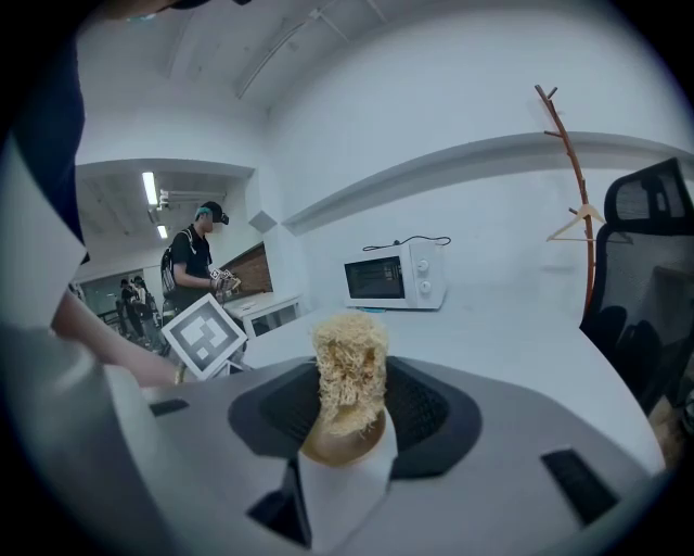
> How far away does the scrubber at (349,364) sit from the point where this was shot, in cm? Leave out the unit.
9.9
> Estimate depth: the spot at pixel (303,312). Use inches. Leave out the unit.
58.4
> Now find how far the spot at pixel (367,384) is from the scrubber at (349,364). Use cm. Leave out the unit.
1.9
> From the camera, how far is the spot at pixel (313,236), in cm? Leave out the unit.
151.9
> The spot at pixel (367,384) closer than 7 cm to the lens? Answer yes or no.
No.
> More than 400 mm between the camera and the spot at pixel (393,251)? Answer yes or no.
Yes.
